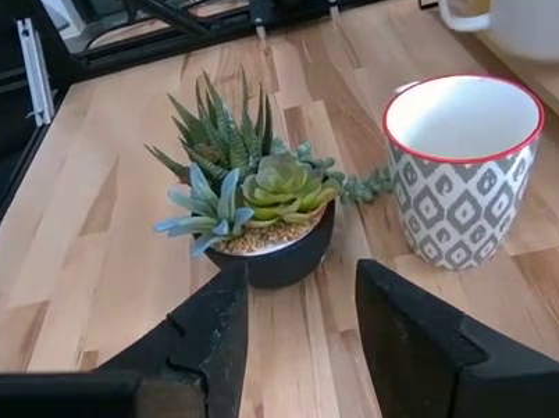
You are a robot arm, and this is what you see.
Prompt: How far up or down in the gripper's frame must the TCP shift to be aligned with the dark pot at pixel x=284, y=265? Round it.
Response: Down by 8cm.

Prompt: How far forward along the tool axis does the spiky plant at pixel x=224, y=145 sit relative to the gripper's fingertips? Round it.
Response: ~20cm.

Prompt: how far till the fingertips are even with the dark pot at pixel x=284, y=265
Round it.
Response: ~16cm.

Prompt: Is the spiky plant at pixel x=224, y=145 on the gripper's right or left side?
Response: Left.

